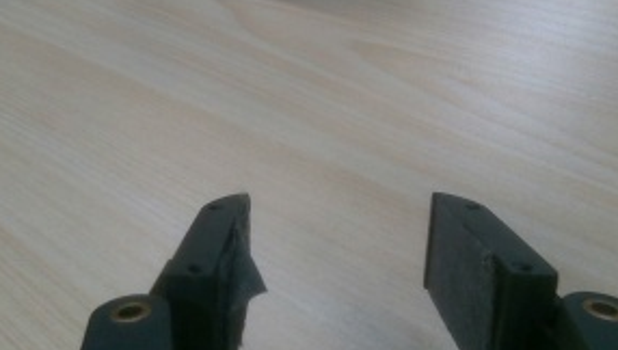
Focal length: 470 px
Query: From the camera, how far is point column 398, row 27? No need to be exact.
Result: It's roughly 9 inches from the lens.
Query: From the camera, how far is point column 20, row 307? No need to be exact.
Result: It's roughly 6 inches from the lens.
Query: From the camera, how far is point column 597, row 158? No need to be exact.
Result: It's roughly 7 inches from the lens.
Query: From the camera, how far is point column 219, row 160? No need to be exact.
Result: It's roughly 7 inches from the lens.
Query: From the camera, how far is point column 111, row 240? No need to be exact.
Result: It's roughly 7 inches from the lens.
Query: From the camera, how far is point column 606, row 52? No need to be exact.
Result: It's roughly 8 inches from the lens.
